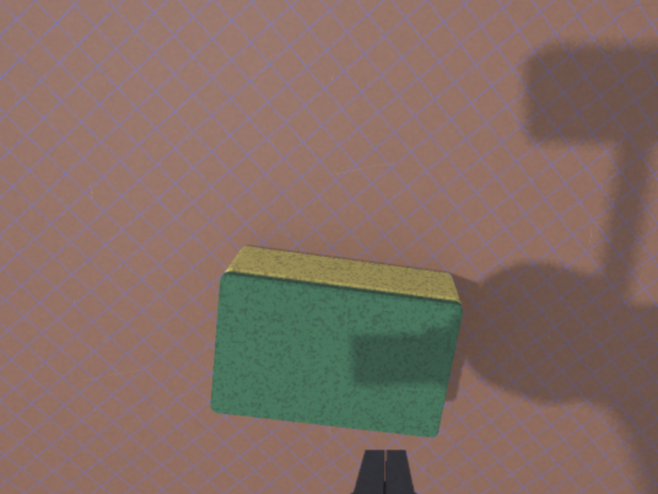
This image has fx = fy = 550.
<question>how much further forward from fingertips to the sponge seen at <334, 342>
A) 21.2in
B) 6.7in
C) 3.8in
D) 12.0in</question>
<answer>C)</answer>
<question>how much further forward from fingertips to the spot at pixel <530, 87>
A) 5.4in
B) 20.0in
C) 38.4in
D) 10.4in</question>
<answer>A)</answer>
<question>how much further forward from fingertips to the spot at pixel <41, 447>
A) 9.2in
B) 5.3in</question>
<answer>B)</answer>
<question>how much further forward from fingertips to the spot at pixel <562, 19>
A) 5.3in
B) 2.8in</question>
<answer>A)</answer>
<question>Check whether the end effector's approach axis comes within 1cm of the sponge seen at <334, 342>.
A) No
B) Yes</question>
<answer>A)</answer>
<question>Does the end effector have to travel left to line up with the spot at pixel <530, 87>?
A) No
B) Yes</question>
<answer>A)</answer>
